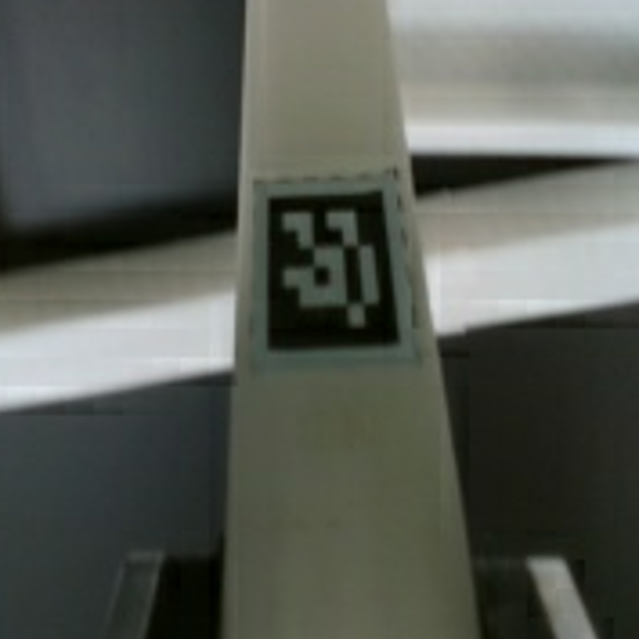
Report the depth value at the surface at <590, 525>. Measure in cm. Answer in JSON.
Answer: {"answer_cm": 31.6}
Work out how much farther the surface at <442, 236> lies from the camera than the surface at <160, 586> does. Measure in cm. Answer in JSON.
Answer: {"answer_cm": 14.7}
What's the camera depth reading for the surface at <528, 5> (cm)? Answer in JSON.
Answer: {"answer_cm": 22.0}
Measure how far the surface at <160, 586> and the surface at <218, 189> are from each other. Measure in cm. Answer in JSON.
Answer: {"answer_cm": 17.0}
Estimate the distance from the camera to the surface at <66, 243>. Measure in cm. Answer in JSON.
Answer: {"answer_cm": 24.7}
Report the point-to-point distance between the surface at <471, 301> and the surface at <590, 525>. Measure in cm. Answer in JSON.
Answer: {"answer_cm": 13.8}
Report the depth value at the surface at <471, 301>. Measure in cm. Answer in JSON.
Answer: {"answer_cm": 23.0}
